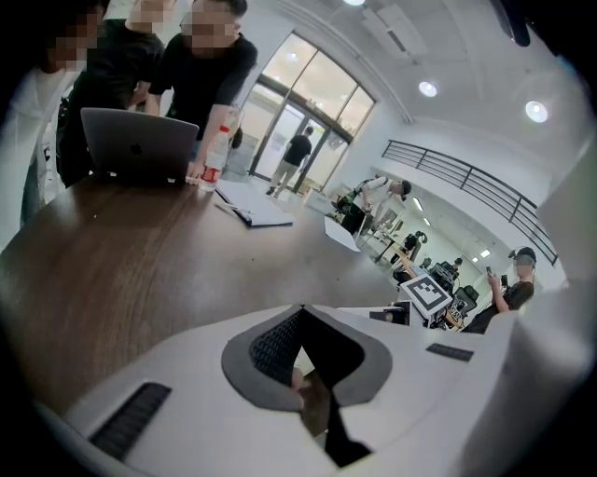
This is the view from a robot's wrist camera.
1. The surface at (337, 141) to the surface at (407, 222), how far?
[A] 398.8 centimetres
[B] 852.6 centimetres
A
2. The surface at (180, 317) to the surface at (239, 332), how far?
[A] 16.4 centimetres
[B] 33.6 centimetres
A
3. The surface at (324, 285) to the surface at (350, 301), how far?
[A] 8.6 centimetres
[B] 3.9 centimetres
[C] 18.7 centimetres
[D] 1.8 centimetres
A
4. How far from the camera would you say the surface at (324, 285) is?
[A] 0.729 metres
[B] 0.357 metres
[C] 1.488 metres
B
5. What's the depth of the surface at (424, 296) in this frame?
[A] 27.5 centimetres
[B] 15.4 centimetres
B
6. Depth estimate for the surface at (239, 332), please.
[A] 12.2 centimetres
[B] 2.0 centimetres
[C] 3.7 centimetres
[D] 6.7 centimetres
D
